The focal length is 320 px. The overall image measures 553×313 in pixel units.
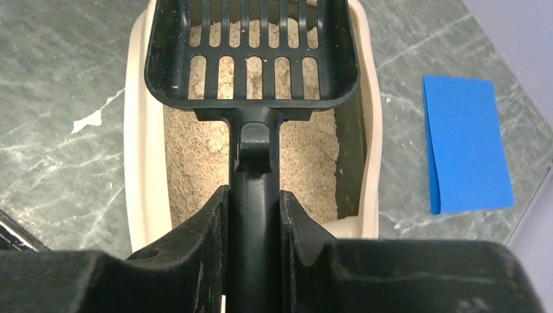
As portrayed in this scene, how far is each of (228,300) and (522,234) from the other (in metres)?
0.679

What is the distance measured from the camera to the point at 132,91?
0.324 meters

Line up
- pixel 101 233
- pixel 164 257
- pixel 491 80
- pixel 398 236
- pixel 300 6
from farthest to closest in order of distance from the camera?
1. pixel 491 80
2. pixel 398 236
3. pixel 101 233
4. pixel 300 6
5. pixel 164 257

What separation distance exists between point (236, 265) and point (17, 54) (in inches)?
14.65

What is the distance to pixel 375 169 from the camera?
1.174ft

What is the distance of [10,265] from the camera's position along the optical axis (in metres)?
0.034

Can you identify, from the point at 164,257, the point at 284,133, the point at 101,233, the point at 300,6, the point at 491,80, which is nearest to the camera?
the point at 164,257

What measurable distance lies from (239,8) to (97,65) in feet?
0.855

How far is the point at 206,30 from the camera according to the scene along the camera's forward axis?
17.2 centimetres

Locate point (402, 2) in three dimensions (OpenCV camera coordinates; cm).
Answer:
(20.5, -25.1, 51.6)

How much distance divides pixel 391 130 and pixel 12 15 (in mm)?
502

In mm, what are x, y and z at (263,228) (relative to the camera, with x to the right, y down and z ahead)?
(-5, 28, 122)

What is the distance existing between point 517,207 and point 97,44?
72.2cm

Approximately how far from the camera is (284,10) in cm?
17.2

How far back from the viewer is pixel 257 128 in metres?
0.132

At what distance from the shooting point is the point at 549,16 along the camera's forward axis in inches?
19.62

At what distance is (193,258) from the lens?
0.240ft

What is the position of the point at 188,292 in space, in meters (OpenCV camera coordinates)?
(-0.019, 0.029, 0.067)

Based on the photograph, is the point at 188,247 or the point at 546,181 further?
the point at 546,181

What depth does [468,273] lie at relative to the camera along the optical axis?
3.3 cm

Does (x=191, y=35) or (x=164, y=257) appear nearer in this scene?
(x=164, y=257)

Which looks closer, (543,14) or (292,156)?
(292,156)

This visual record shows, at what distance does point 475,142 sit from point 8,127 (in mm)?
656
